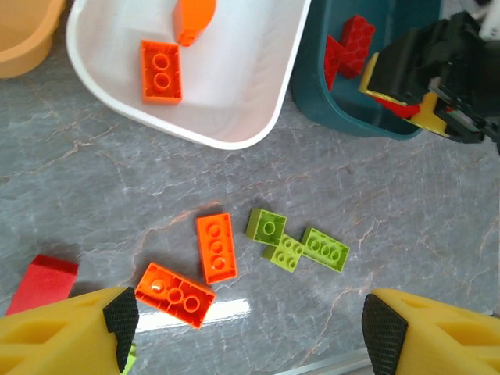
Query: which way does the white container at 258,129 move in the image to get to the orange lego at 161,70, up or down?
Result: Up
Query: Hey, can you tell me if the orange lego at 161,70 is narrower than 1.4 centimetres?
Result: No
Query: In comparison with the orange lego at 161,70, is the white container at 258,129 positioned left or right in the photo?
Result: Right
